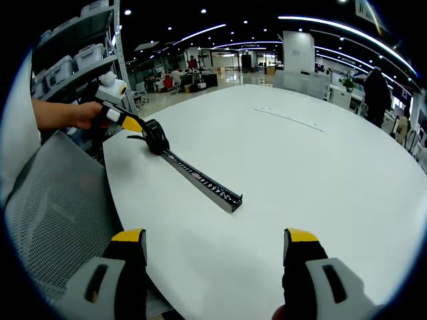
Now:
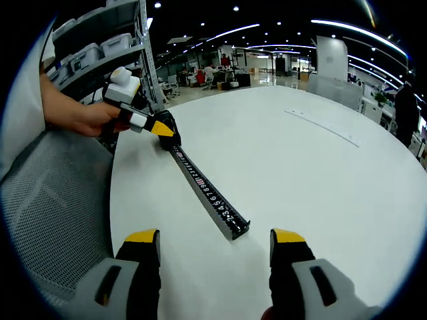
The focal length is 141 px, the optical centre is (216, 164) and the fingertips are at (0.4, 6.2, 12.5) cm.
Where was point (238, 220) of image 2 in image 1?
[233, 196]
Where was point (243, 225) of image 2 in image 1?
[237, 199]
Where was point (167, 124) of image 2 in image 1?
[157, 131]
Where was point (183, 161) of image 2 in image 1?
[176, 161]
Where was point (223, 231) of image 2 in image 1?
[223, 207]
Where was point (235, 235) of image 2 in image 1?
[234, 207]
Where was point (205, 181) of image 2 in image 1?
[200, 174]
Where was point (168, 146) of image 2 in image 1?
[158, 151]
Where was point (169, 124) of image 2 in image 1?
[159, 131]
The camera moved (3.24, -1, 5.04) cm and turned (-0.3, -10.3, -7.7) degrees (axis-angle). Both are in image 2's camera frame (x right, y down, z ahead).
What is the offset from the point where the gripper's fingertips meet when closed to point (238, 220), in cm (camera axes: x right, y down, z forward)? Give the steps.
In image 1: (233, 196)
Lens distortion: too large to triangulate
Depth by eye ≈ 15.3 cm
Right of the camera ≈ 2.6 cm
Down from the camera ≈ 6.5 cm
Offset = (right, down, depth) - fingertips = (2.6, 6.5, 15.3) - (0.4, 6.2, 12.5) = (2.2, 0.3, 2.8) cm
Between the fingers? no
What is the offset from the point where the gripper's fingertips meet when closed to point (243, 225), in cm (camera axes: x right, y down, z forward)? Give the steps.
In image 1: (237, 199)
Lens distortion: too large to triangulate
Depth by eye ≈ 14.8 cm
Right of the camera ≈ 3.0 cm
Down from the camera ≈ 6.8 cm
Offset = (right, down, depth) - fingertips = (3.0, 6.8, 14.8) - (0.4, 6.2, 12.5) = (2.6, 0.6, 2.3) cm
Between the fingers? no
